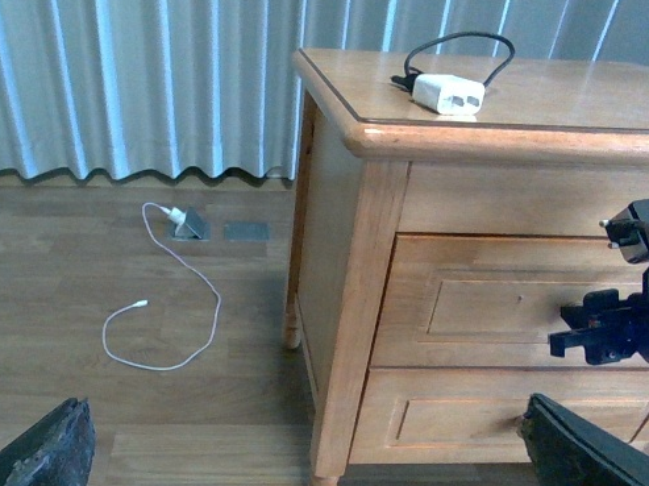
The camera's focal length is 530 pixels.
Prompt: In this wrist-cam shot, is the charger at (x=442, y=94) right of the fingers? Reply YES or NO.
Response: YES

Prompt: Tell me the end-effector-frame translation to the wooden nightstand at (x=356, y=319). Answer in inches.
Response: 3.7 in to the right, 7.3 in down, 13.9 in forward

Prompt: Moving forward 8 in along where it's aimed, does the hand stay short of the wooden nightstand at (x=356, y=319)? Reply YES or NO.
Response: YES

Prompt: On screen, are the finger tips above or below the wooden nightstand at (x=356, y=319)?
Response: below

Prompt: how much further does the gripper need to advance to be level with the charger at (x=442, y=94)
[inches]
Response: around 14.1 in

